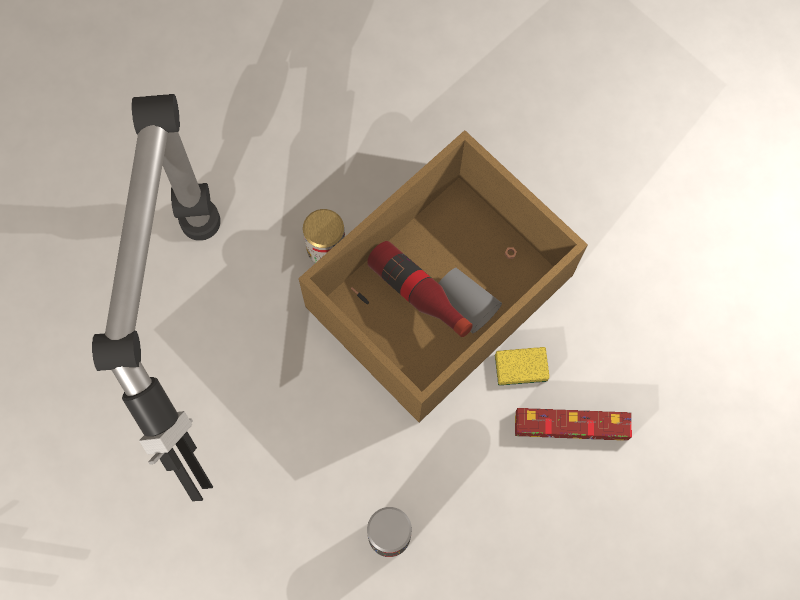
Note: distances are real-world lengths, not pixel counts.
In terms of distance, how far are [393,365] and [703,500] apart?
0.606 m

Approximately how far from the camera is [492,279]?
6.862ft

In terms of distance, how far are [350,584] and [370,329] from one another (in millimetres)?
454

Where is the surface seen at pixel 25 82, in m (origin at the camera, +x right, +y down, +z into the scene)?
(-0.733, -0.426, 2.204)

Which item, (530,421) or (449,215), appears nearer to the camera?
(530,421)

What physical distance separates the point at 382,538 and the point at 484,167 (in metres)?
0.674

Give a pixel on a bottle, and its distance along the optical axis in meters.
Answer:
(416, 286), 1.994 meters

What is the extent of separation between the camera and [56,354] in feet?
6.708

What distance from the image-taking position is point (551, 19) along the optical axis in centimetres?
225.7

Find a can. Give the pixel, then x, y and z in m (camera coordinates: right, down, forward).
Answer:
(322, 232), at (-0.138, -0.120, 2.002)

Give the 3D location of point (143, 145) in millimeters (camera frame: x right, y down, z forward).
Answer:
(-387, -233, 1699)

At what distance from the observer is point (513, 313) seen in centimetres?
189.8

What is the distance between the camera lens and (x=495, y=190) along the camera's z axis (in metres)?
2.052

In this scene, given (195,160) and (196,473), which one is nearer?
(196,473)

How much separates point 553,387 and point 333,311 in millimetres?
436

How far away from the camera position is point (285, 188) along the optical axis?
2144 mm

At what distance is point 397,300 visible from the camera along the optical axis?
2078 millimetres

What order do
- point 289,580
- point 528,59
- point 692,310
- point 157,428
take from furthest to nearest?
point 528,59 → point 692,310 → point 289,580 → point 157,428

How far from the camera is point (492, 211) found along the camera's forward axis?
213.1 centimetres
